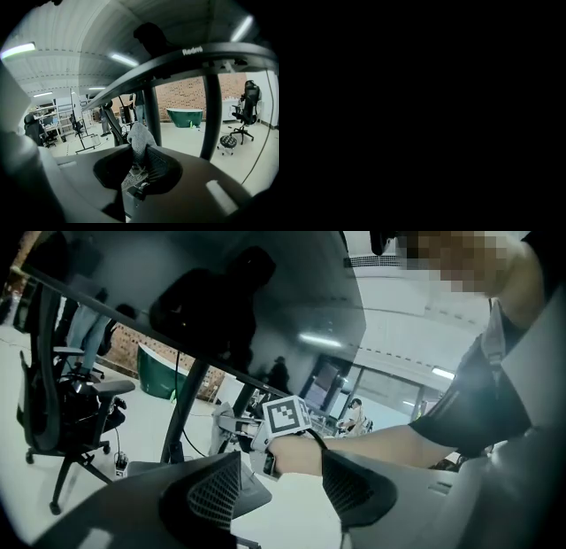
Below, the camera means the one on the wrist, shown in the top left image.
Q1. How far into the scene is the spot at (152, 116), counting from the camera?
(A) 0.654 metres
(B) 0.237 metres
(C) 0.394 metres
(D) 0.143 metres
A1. B

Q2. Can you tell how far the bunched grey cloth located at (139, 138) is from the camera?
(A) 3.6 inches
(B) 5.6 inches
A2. A

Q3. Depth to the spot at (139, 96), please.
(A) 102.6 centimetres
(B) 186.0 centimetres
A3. B

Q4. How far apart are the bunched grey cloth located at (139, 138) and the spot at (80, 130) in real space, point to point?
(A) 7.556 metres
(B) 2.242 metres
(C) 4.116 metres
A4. C

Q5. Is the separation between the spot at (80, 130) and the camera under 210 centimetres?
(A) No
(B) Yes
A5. A

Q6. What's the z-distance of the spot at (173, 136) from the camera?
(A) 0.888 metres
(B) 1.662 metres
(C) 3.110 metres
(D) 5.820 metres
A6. B

